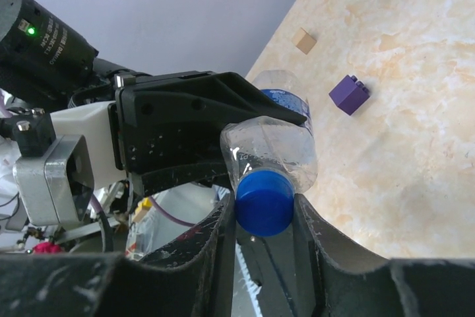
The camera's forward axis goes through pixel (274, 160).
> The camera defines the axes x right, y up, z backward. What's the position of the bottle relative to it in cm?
[-0.4, 0.9, -16.5]
